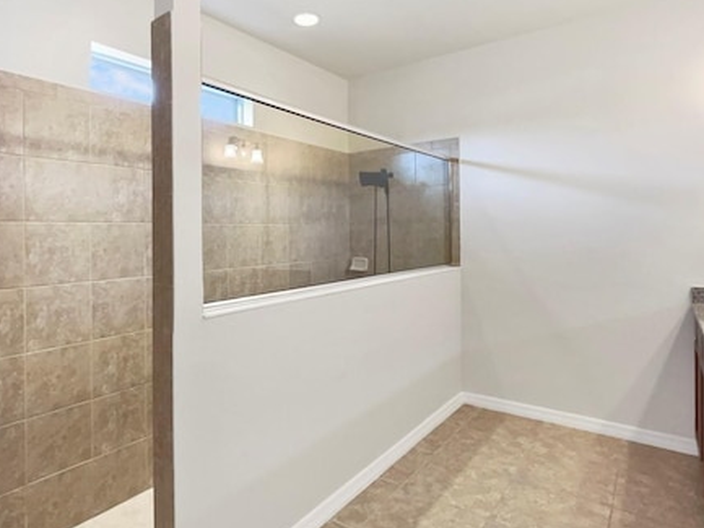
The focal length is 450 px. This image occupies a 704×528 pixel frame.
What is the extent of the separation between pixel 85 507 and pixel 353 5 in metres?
3.14

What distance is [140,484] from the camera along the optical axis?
227 cm

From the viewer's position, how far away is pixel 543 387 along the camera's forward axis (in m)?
3.29

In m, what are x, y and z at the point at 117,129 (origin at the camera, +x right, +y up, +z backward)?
(-1.19, 0.68, -2.20)

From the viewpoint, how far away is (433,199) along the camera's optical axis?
350cm

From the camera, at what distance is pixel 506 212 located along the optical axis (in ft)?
11.1

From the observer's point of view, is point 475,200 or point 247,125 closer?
point 247,125

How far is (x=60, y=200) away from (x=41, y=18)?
831 mm

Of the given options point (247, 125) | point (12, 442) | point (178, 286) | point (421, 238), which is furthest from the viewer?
point (421, 238)

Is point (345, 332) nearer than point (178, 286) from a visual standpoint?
No

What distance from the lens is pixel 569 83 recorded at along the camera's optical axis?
3.16m

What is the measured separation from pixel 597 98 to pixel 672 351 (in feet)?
5.43

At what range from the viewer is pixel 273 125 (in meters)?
2.42

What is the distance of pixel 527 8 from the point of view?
2930 millimetres

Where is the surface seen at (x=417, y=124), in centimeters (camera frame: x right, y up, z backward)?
(51, 114, -377)

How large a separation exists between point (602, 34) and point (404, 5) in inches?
51.2

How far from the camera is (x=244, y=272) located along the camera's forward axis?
192cm

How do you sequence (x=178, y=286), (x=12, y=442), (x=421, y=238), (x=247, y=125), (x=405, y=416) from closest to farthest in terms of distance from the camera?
(x=178, y=286) → (x=12, y=442) → (x=247, y=125) → (x=405, y=416) → (x=421, y=238)

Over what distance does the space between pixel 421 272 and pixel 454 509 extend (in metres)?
1.44

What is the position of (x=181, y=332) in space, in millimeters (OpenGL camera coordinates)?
(-551, -221, -1388)

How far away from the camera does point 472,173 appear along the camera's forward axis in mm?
3512

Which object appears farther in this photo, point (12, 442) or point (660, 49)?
point (660, 49)

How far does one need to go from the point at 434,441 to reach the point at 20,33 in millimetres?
3118
